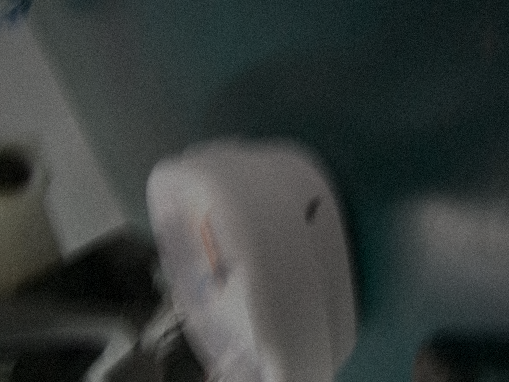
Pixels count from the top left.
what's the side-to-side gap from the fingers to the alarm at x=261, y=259 left by 1.0 centimeters
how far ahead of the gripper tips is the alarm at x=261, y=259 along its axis 0.5 centimeters
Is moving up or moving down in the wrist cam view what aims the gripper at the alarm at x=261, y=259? up
